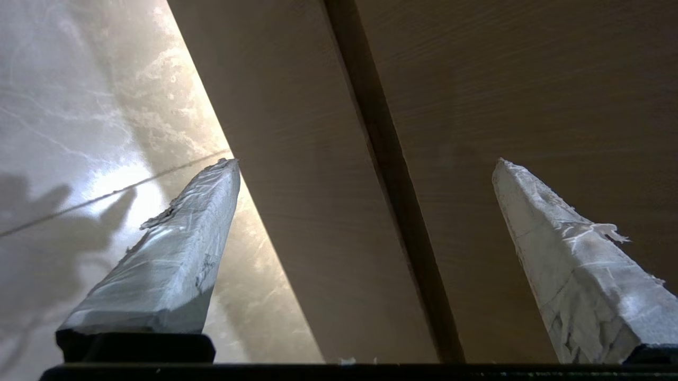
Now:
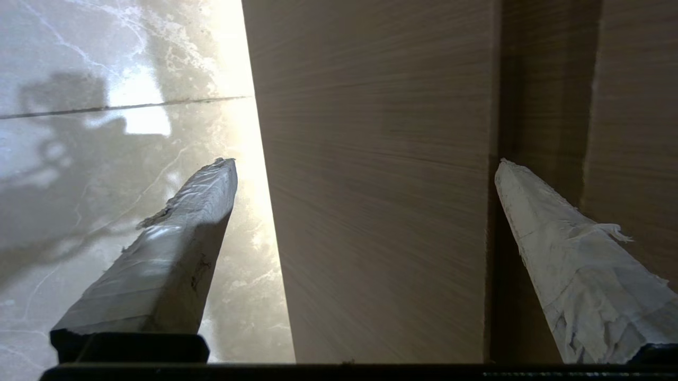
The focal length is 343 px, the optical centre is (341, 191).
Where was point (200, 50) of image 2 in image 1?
[174, 127]
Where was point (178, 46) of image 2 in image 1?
[156, 129]
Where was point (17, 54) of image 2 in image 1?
[39, 171]
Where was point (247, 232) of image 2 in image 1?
[248, 260]
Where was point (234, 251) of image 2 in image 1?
[242, 278]
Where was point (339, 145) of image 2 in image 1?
[301, 173]
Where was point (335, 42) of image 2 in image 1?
[282, 115]
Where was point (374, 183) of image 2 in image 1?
[328, 189]
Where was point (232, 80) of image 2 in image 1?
[206, 143]
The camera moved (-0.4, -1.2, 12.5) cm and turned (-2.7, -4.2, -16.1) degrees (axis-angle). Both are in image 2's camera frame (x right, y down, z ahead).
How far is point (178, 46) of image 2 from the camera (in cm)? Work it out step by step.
Match in image 1: (156, 129)
Lens distortion: small
Without the rotation = (156, 129) rotated by (2.7, 4.2, 16.1) degrees = (211, 70)
Shift in x = 211 - 178 = 33 px
Pixels from centre = 211 - 341 = -130 px
Depth = (focal length * move right - pixels from centre * move ahead) / shift = (343 * (-0.4) - (-130) * 12.5) / 33 = (-137.2 - (-1625)) / 33 = 1487.8 / 33 = 45.1 cm
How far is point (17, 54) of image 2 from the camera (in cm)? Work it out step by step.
Match in image 1: (39, 171)
Lens distortion: small
Without the rotation = (39, 171) rotated by (2.7, 4.2, 16.1) degrees = (97, 81)
Shift in x = 97 - 17 = 80 px
Pixels from centre = 97 - 341 = -244 px
Depth = (focal length * move right - pixels from centre * move ahead) / shift = (343 * (-0.4) - (-244) * 12.5) / 80 = (-137.2 - (-3050)) / 80 = 2912.8 / 80 = 36.4 cm
